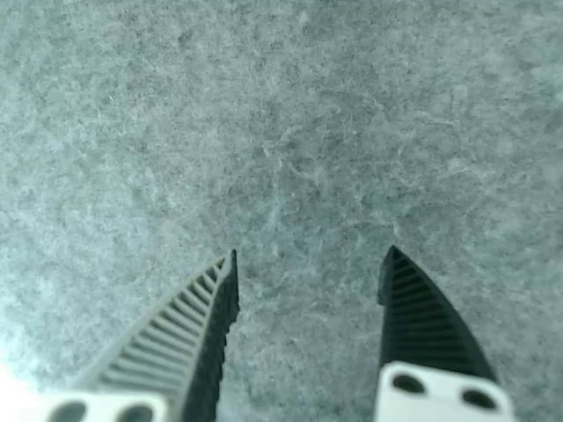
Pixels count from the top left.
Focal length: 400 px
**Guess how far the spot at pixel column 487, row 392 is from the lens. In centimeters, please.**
7.2

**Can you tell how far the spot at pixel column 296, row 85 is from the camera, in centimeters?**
17.7

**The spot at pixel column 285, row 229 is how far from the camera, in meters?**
0.171

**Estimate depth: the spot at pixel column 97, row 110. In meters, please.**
0.179

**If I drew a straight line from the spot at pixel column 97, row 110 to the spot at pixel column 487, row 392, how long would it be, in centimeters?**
17.8

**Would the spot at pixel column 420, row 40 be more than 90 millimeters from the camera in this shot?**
yes

